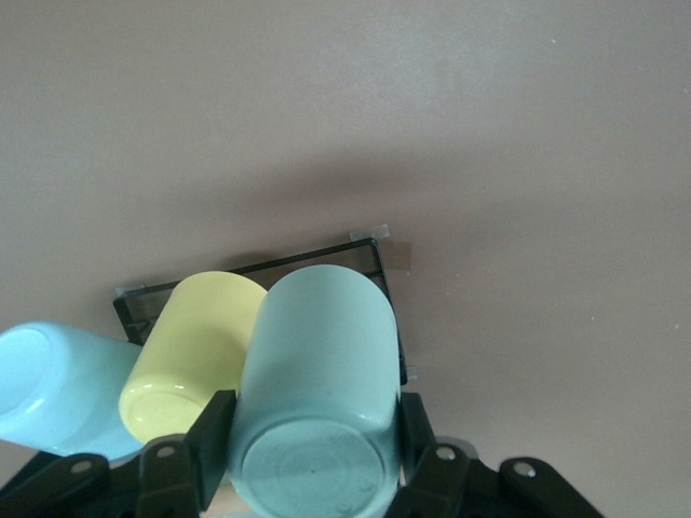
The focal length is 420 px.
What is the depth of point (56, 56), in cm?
29.8
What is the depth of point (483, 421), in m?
0.382
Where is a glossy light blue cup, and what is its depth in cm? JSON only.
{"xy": [315, 445], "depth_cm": 12.5}
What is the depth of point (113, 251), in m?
0.346
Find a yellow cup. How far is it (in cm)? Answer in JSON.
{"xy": [192, 355], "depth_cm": 20.0}
